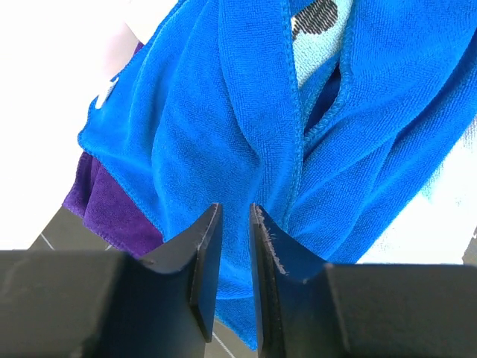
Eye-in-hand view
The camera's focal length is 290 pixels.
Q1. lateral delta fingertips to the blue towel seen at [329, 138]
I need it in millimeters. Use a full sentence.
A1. The side-to-side move that centers the gripper on the blue towel seen at [329, 138] is 51 millimeters right.

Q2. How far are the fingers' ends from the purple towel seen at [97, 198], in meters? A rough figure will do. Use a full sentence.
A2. From the end effector fingertips to the purple towel seen at [97, 198] it is 0.14 meters.

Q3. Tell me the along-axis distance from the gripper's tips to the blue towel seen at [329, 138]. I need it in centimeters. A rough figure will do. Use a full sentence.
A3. Along the gripper's pointing direction, the blue towel seen at [329, 138] lies ahead of the fingertips by 4 centimeters.

